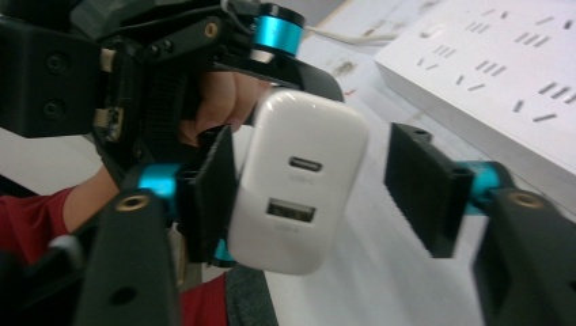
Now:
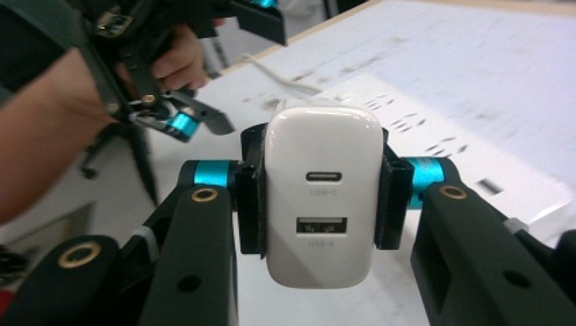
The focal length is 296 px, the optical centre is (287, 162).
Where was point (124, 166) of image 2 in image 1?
hidden
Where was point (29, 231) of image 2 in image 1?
hidden
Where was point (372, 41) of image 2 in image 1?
out of view
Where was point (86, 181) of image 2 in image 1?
hidden
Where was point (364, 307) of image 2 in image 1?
hidden
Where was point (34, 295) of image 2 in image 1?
on the gripper
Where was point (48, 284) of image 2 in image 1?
on the gripper
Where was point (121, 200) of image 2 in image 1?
hidden
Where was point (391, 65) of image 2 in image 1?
out of view
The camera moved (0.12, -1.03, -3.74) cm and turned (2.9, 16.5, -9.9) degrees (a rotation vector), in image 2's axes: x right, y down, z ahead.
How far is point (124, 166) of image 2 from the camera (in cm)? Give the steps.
Match in image 1: hidden, so can't triangulate
Estimated depth ≈ 172.2 cm
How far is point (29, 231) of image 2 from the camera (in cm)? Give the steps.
Match in image 1: hidden, so can't triangulate
Estimated depth ≈ 153.5 cm
